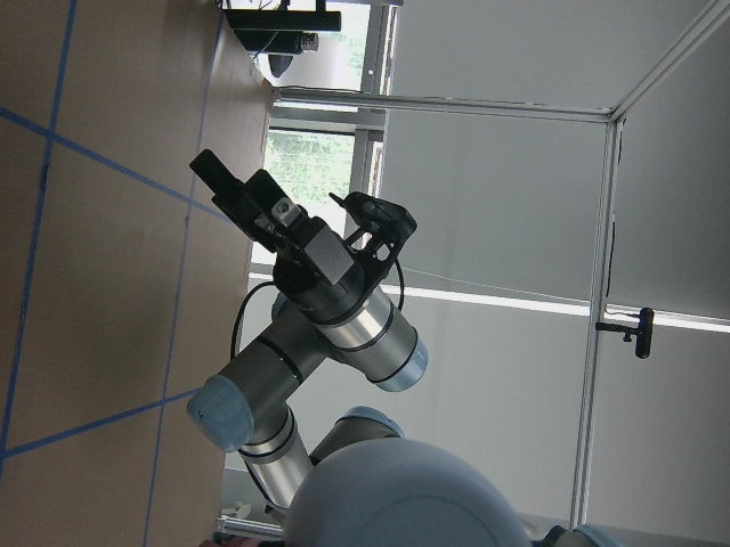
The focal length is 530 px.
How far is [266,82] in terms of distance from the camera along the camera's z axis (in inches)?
54.91

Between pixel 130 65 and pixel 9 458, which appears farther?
pixel 130 65

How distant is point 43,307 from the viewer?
682 mm

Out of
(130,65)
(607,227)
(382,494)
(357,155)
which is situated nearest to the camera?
(382,494)

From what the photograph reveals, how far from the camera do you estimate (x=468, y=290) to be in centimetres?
245.5

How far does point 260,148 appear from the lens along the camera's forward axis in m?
1.416

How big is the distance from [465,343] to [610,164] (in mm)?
1243

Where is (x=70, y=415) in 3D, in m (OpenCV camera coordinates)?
(-0.424, 0.201, 0.759)

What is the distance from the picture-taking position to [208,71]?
41.66 inches

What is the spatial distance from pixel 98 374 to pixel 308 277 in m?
0.500

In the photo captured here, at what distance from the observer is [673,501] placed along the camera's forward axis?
230.4 cm

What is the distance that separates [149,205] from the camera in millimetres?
906

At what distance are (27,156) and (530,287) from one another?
2.139 metres

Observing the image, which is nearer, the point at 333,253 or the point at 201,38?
the point at 333,253

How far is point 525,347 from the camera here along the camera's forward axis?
7.846ft

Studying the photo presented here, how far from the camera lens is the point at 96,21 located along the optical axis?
0.716m

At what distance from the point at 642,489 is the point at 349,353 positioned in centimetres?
230.9

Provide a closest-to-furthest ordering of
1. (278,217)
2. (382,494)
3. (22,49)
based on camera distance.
(382,494)
(278,217)
(22,49)

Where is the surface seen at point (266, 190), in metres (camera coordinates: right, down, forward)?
(-0.085, -0.073, 0.454)

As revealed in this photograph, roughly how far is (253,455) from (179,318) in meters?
0.535

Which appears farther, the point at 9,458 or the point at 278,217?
the point at 9,458

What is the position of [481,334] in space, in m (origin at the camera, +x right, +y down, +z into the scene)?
(0.534, 0.269, 2.422)

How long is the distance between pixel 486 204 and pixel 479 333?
0.597 m
